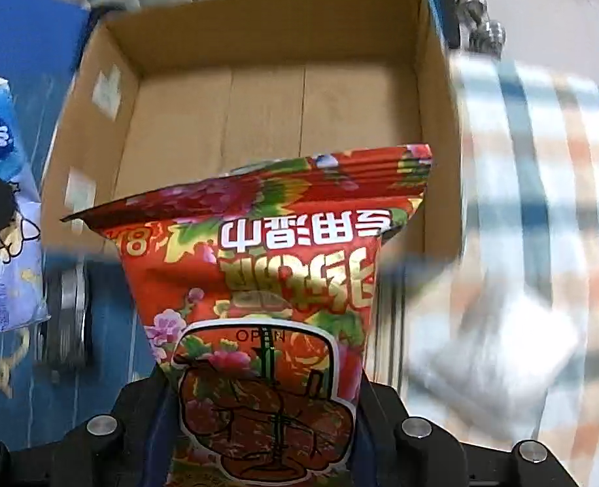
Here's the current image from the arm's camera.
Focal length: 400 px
distance the surface at (407,22) and the surface at (557,224)
Measure in cm. Leave out the unit. -> 23.4
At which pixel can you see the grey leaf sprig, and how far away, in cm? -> grey leaf sprig not visible
Camera-to-surface at (269,326) range, in cm? Leave out the unit. -> 8.4
Where in the image can you see a red flowered snack bag? -> (268,319)
Point to the white pouch. -> (490,358)
Do you see a plaid blanket anywhere? Answer yes or no. -> yes
